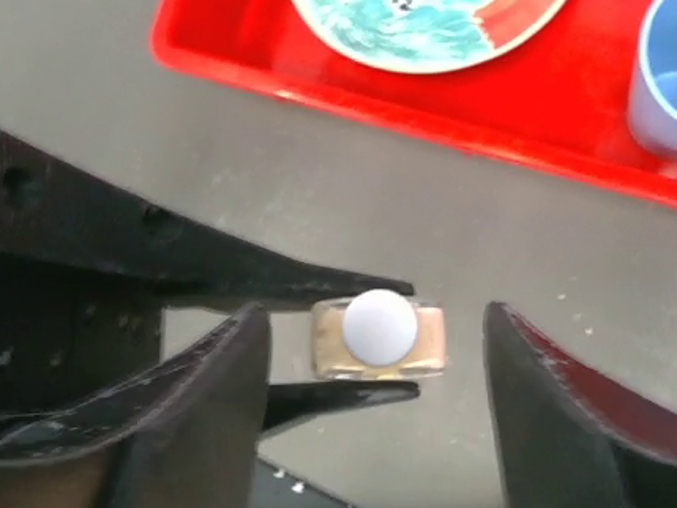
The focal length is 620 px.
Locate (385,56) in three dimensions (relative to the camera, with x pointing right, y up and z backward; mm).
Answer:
(33, 136, -418)

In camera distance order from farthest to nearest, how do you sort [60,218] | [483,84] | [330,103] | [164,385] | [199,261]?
1. [483,84]
2. [330,103]
3. [199,261]
4. [60,218]
5. [164,385]

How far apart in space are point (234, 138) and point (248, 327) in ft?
1.23

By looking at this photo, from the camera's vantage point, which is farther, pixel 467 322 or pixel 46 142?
pixel 46 142

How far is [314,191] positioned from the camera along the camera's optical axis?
1.515 ft

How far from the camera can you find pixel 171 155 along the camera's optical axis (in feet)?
1.64

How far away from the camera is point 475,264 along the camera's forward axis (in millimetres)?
424

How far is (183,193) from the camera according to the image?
493 millimetres

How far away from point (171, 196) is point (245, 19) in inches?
5.84

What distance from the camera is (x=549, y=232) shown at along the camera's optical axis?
41.0 cm

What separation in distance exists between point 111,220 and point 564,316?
1.120 ft

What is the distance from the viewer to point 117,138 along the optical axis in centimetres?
51.4

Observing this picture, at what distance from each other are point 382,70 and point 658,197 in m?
0.21

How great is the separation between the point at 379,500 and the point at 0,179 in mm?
385

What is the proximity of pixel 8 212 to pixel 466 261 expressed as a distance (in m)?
0.35

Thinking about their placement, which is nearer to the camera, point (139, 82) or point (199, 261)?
point (199, 261)

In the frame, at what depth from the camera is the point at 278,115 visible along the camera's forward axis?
0.47 m

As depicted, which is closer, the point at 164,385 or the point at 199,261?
the point at 164,385

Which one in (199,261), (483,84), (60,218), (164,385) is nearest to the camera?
(164,385)

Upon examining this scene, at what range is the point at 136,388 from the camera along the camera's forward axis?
0.10 metres

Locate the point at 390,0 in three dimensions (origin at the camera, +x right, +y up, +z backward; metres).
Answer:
(0.037, 0.180, -0.432)

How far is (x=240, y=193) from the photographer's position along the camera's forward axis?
1.573 feet

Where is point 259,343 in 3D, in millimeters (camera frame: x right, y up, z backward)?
(-17, -19, -136)
